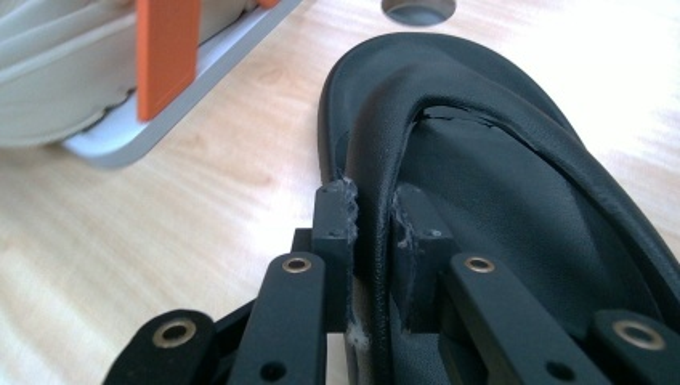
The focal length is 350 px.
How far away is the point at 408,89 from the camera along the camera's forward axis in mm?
128

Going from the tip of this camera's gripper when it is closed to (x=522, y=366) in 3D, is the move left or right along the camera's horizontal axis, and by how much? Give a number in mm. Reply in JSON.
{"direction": "right", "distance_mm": 16}

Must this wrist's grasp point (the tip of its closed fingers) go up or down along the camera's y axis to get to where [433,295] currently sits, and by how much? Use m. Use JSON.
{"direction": "down", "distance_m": 0.017}

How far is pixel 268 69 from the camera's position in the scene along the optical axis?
0.212 meters

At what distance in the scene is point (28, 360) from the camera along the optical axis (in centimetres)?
13.9

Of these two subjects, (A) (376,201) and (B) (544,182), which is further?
(B) (544,182)

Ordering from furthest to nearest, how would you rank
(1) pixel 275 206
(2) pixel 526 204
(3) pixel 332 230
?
(1) pixel 275 206 → (2) pixel 526 204 → (3) pixel 332 230

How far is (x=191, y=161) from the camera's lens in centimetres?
18.2

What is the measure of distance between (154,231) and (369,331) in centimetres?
12.3

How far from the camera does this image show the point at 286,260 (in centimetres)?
7.2

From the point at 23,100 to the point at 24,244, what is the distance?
67 millimetres

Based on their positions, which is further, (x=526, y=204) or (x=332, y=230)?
(x=526, y=204)

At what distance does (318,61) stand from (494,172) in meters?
0.123

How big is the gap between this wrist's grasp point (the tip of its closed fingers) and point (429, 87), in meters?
0.058

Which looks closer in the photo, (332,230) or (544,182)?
(332,230)

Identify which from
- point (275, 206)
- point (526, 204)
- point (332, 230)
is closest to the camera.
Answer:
point (332, 230)

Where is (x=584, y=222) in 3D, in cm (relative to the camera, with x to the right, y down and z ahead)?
(9.6, 1.2, 13.5)

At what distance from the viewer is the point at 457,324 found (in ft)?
0.225

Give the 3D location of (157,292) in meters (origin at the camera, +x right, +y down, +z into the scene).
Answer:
(-0.078, 0.043, 0.148)

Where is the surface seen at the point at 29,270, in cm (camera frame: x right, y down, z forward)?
(-14.1, 3.6, 15.8)

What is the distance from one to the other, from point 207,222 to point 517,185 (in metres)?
0.140

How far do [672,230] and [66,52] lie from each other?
0.275 meters

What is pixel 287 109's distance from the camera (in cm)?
19.5

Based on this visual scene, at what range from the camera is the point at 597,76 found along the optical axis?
189 millimetres

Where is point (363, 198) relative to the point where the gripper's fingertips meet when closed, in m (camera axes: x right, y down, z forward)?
(-0.002, -0.005, -0.010)

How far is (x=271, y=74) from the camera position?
21.0cm

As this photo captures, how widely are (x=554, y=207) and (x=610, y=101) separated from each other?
0.281 feet
